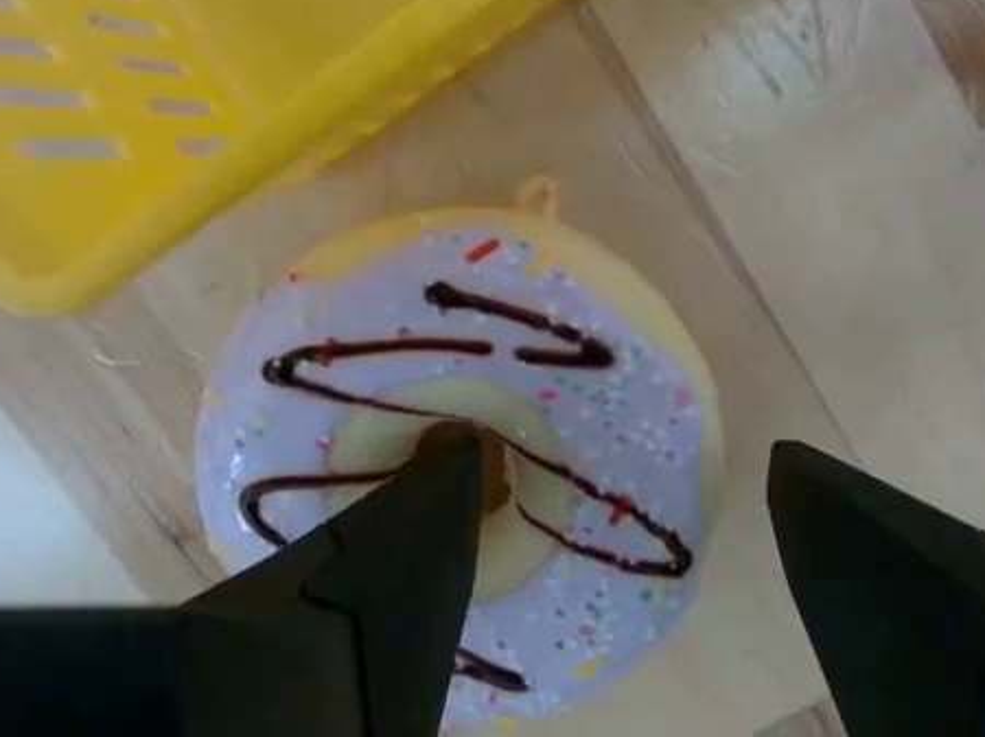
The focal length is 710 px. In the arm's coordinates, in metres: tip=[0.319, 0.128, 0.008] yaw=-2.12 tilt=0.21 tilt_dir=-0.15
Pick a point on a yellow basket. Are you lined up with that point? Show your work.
Yellow basket: at (189, 82)
Going straight down, the gripper lands at: (629, 467)
Offset right in the image ≈ -0.073 m
Offset up in the image ≈ 0.061 m
Image right, in the arm's axes = (cos(yaw), sin(yaw)) = (cos(-2.12), sin(-2.12)) = (-0.522, -0.853)
Image up, in the arm's axes = (-sin(yaw), cos(yaw)) = (0.853, -0.522)
Move = offset right × image right + offset up × image up = -0.073 × (-0.522, -0.853) + 0.061 × (0.853, -0.522) = (0.090, 0.030) m
Goal = tip + move = (0.319, 0.128) + (0.090, 0.030) = (0.409, 0.158) m
Length of the move = √(0.090² + 0.030²) = 0.095 m
Lined up (within 0.02 m)? 0.095 ≥ 0.02, so no
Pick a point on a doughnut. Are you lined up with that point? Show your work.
Doughnut: at (515, 385)
Going straight down, the gripper lands at: (629, 467)
Offset right in the image ≈ -0.015 m
Offset up in the image ≈ 0.015 m
Image right, in the arm's axes = (cos(yaw), sin(yaw)) = (cos(-2.12), sin(-2.12)) = (-0.522, -0.853)
Image up, in the arm's axes = (-sin(yaw), cos(yaw)) = (0.853, -0.522)
Move = offset right × image right + offset up × image up = -0.015 × (-0.522, -0.853) + 0.015 × (0.853, -0.522) = (0.021, 0.005) m
Goal = tip + move = (0.319, 0.128) + (0.021, 0.005) = (0.340, 0.133) m
Length of the move = √(0.021² + 0.005²) = 0.022 m
Lined up (within 0.02 m)? 0.022 ≥ 0.02, so no
